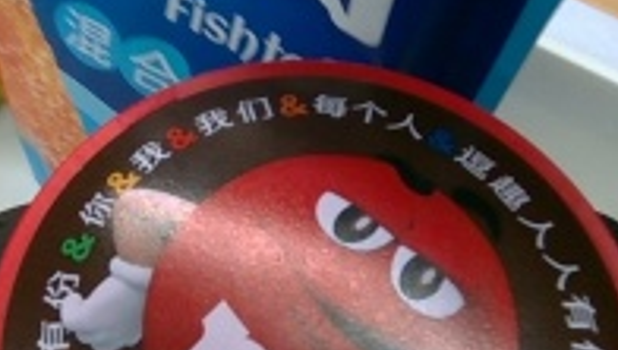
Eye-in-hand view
(1) How far is the round red lid at pixel column 320, row 332 from me, looking through this camera? Tell me briefly.
Solution: About 70 millimeters from the camera.
(2) The point at column 439, row 304 or the point at column 575, row 86: which one is farther away from the camera? Tell me briefly.
Solution: The farther one is the point at column 575, row 86.
(3) camera to the point at column 108, row 17 distance pls
Tell me briefly.
Solution: Estimated at 124 millimeters.
(4) So how far away from us is the point at column 597, row 291 in this picture? Tell me briefly.
Solution: The point at column 597, row 291 sits about 74 millimeters away.
(5) The point at column 61, row 332 and the point at column 86, row 96: how much farther off is the second one? Tell me briefly.
Solution: About 77 millimeters further away.
(6) Guess how far the point at column 238, row 165 is from the lens. Tell me briefly.
Solution: Maybe 77 millimeters.
(7) Report the point-to-point distance between the point at column 597, row 291 and the round red lid at pixel column 320, row 332. Tell me briefly.
Solution: They're about 29 millimeters apart.
